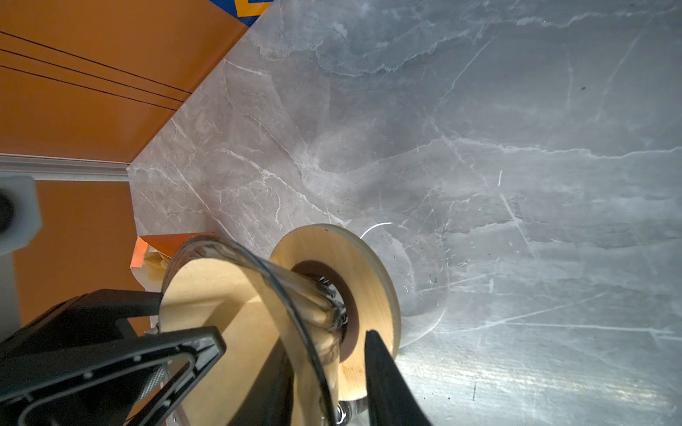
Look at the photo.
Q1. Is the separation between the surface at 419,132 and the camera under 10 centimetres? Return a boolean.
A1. false

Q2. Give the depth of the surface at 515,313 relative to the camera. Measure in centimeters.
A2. 19.2 centimetres

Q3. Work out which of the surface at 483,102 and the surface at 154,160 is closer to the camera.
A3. the surface at 483,102

